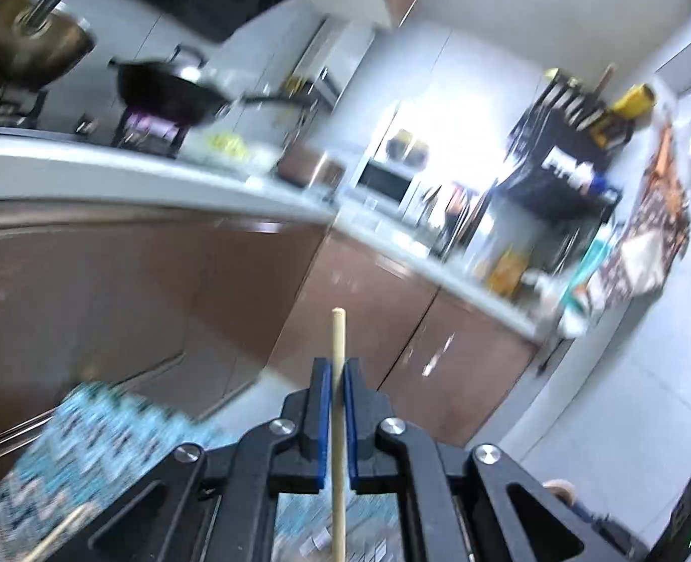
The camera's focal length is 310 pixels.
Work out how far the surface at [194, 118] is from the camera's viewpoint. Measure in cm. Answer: 55.4 cm
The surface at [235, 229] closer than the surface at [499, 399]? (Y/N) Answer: Y
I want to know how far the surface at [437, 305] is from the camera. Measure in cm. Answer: 103.3 cm
